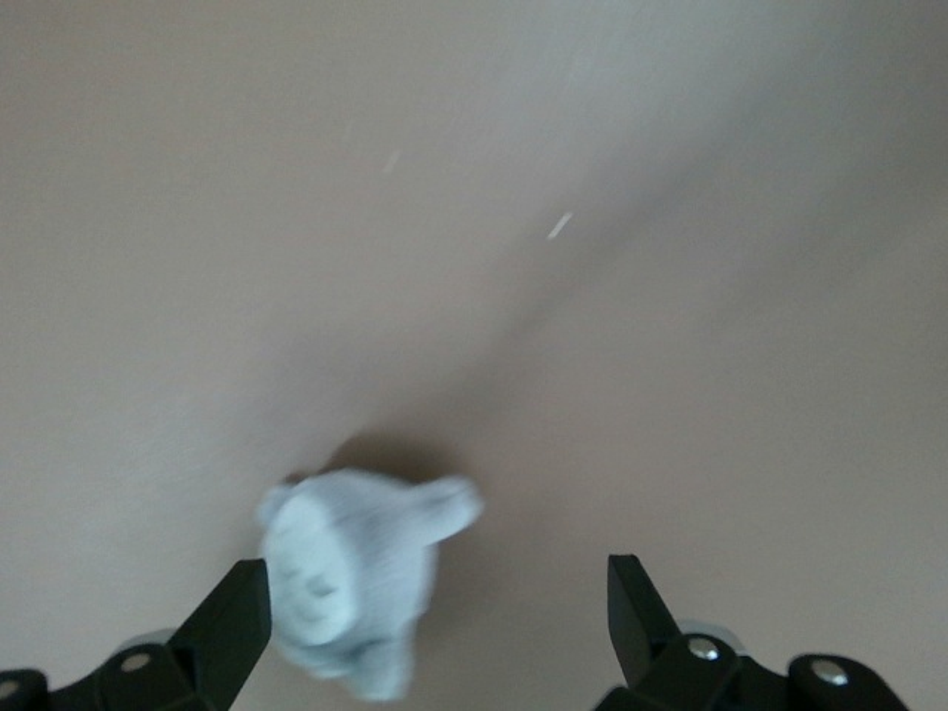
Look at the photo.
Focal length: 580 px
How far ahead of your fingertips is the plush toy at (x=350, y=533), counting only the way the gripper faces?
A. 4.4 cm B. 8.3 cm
B. 8.3 cm
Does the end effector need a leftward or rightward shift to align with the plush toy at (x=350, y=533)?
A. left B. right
A. left
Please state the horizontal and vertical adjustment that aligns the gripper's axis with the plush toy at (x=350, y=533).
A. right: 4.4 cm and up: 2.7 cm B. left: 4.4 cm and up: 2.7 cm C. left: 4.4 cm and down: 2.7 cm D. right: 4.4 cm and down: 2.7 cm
C. left: 4.4 cm and down: 2.7 cm
